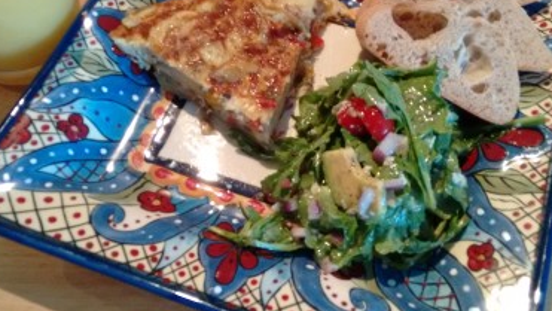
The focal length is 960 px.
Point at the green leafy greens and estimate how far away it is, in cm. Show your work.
Position in the image: (365, 174)
Edge pixels: (270, 249), (448, 106)
Apparent size = √((448 - 270)² + (249 - 106)²) = 228 px
Real size ≈ 9.8 cm
Distance = focal length · real size / apparent size = 960 · 9.8 / 228 = 41.3 cm
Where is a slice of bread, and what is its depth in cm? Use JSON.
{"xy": [460, 24], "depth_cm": 47.2}
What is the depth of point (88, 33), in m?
0.467
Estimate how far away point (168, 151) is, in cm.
46.4
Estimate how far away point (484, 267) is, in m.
0.392
